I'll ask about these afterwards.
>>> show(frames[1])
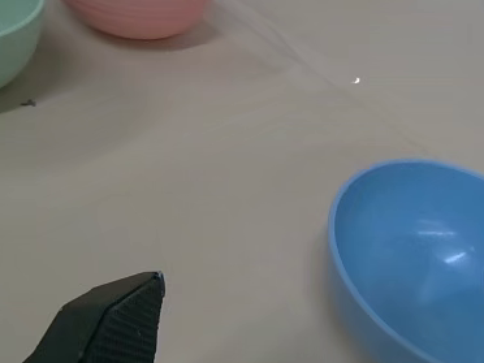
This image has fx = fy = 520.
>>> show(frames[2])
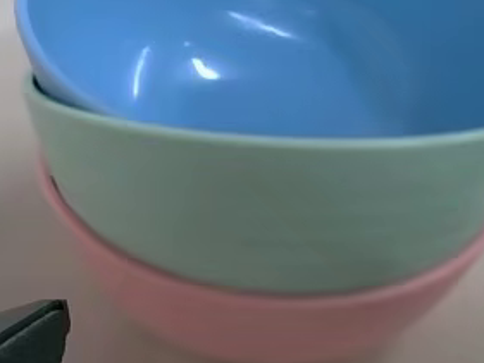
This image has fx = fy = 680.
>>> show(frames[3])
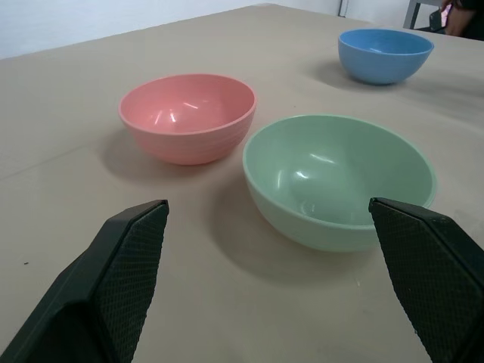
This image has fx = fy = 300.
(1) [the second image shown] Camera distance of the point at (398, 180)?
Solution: I'd estimate 13.0 cm.
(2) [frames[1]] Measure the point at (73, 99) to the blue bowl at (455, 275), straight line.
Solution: Roughly 25.8 cm.
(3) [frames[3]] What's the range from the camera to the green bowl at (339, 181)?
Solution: I'd estimate 26.0 cm.
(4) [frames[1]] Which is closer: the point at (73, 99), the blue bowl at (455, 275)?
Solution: It's the blue bowl at (455, 275).
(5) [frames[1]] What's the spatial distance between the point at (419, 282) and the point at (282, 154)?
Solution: Roughly 12.6 cm in a straight line.
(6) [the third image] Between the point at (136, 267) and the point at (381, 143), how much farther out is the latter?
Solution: 17.6 cm more distance.
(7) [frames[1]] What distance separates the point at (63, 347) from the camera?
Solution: The point at (63, 347) sits about 6.9 cm away.
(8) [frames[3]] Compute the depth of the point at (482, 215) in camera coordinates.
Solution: It's about 23.6 cm away.
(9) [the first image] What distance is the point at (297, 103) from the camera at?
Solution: Its depth is about 39.9 cm.
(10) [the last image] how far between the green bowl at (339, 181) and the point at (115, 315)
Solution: They're about 22.9 cm apart.
